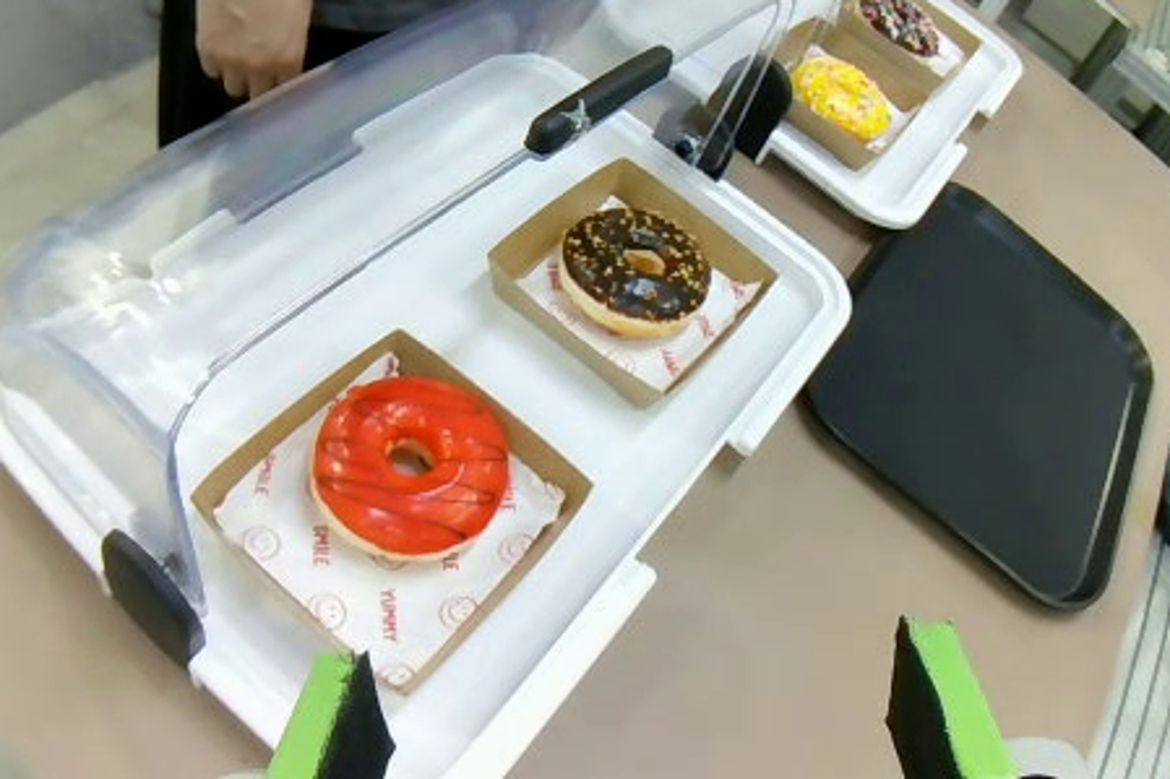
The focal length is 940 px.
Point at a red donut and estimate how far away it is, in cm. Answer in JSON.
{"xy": [413, 452], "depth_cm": 44.3}
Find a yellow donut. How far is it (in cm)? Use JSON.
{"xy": [829, 87], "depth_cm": 73.8}
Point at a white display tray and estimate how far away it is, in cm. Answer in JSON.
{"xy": [470, 720], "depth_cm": 40.1}
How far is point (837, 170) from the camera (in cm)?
71.9
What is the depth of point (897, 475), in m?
0.57
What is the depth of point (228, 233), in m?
0.32
